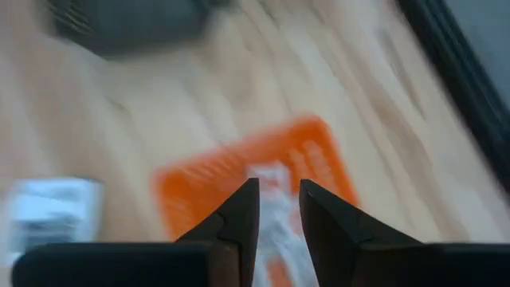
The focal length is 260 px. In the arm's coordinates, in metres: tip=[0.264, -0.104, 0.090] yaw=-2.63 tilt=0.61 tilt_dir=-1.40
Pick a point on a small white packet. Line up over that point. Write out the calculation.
Small white packet: pixel (53, 204)
Going straight down, the gripper lands at: (240, 193)
Gap right in the picture ≈ -0.128 m
Gap up in the picture ≈ -0.009 m
Picture right, in the arm's axes = (cos(yaw), sin(yaw)) = (cos(-2.63), sin(-2.63)) = (-0.872, -0.490)
Picture up, in the arm's axes = (-sin(yaw), cos(yaw)) = (0.490, -0.872)
Move = gap right · picture right + gap up · picture up = -0.128 · (-0.872, -0.490) + (-0.009) · (0.490, -0.872) = (0.107, 0.071) m
Goal = tip + move = (0.264, -0.104) + (0.107, 0.071) = (0.371, -0.033) m
Length of the move = √(0.107² + 0.071²) = 0.128 m
Lined up before the move (within 0.02 m)? 0.128 ≥ 0.02, so no
